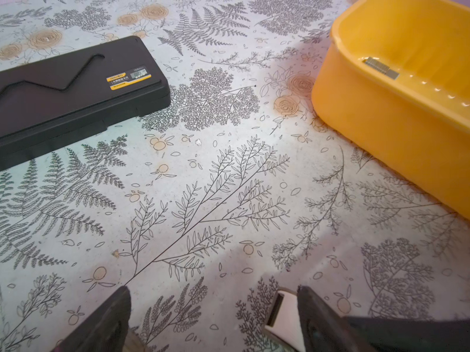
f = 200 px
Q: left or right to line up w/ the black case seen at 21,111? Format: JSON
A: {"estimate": "left"}
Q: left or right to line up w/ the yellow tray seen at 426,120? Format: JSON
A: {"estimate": "right"}
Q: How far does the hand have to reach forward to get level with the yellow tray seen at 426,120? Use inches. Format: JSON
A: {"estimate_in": 3.0}
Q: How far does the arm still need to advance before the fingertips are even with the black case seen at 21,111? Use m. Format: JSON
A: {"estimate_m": 0.116}
